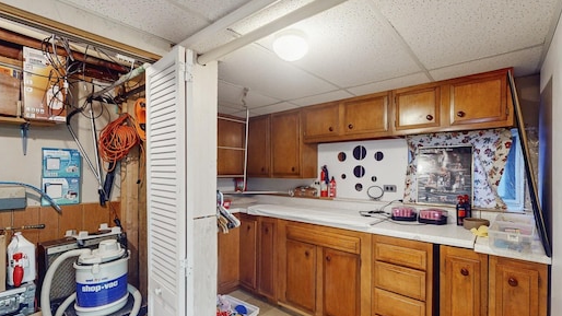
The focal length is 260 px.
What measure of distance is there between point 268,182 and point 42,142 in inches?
90.8

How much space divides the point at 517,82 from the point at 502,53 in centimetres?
64

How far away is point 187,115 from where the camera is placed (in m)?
1.31

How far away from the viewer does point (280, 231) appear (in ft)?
8.40

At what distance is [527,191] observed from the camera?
1856 mm

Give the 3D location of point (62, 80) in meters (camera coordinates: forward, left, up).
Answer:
(1.94, 1.58, 0.56)

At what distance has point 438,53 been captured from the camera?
1582mm

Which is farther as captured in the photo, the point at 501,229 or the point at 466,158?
the point at 466,158

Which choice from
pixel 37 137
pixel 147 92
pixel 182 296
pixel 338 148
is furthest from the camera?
pixel 338 148

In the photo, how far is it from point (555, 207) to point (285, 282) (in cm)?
208

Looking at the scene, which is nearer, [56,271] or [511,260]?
[511,260]

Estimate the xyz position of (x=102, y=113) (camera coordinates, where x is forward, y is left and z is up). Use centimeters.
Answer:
(228, 154, 38)

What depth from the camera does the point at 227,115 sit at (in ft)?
10.9

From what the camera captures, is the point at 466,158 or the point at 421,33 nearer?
the point at 421,33

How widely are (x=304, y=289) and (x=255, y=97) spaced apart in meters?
1.92

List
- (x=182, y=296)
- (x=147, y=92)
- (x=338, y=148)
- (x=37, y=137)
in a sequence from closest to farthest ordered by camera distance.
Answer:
(x=182, y=296) < (x=147, y=92) < (x=37, y=137) < (x=338, y=148)

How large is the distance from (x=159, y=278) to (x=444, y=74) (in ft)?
7.73

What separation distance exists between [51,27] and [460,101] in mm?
2479

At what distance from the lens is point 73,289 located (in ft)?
5.94

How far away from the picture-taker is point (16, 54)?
185cm

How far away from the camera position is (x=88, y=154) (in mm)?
2193

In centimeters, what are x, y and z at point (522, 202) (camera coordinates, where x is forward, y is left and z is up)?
(188, -183, -34)

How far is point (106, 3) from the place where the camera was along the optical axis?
1.19m
